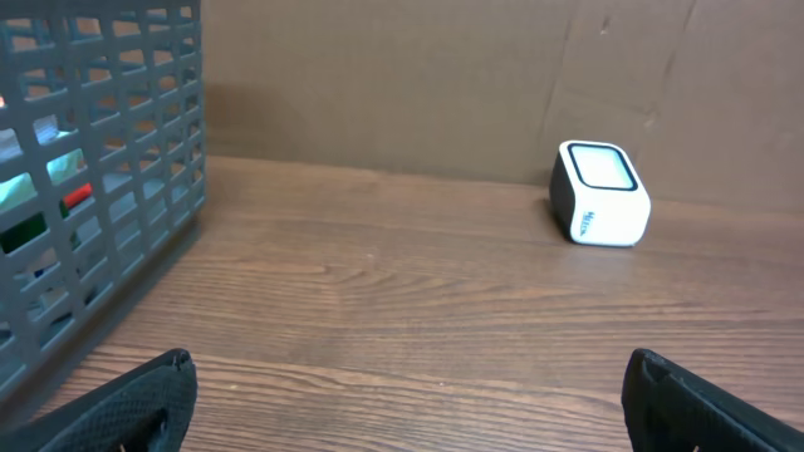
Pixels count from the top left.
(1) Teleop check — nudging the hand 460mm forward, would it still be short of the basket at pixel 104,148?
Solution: no
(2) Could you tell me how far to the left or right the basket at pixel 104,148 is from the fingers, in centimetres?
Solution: left by 19.4cm
